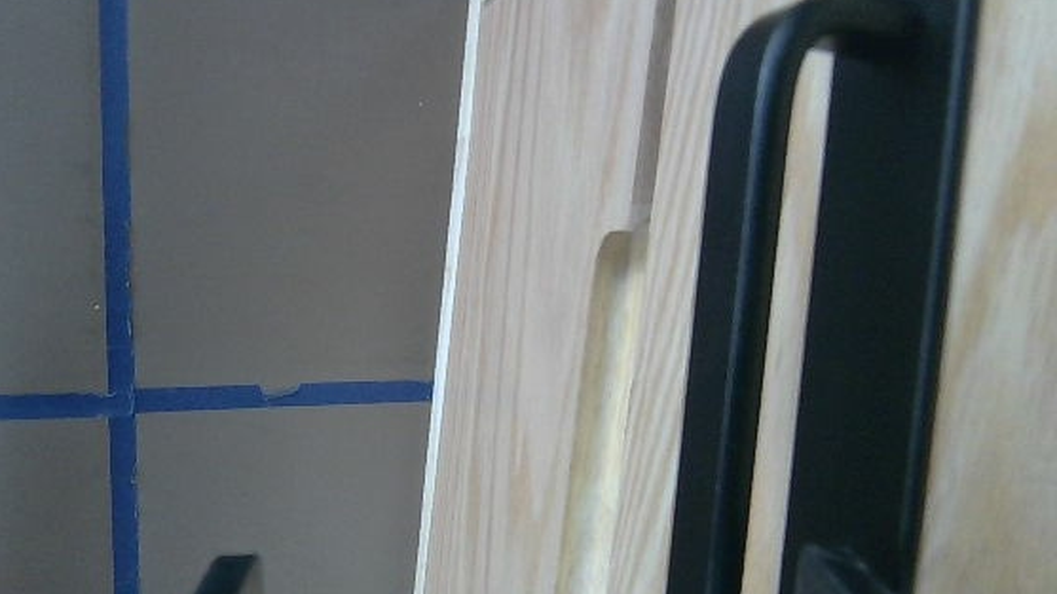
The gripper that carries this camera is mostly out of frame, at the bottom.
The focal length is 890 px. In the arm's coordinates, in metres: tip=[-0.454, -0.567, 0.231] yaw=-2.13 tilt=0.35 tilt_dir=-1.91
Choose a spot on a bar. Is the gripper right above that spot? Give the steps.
Bar: pixel (737, 388)
Going straight down, the gripper lands at: (320, 393)
Error right in the image: about 0.027 m
Error up in the image: about 0.037 m
Image right, in the arm's axes = (cos(yaw), sin(yaw)) = (cos(-2.13), sin(-2.13)) = (-0.531, -0.848)
Image up, in the arm's axes = (-sin(yaw), cos(yaw)) = (0.848, -0.531)
Move = error right * image right + error up * image up = 0.027 * (-0.531, -0.848) + 0.037 * (0.848, -0.531) = (0.017, -0.043) m
Target = tip + move = (-0.454, -0.567) + (0.017, -0.043) = (-0.437, -0.610) m
Distance to move = sqrt(0.017^2 + (-0.043)^2) = 0.046 m
Lined up (within 0.02 m)? 0.046 >= 0.02, so no
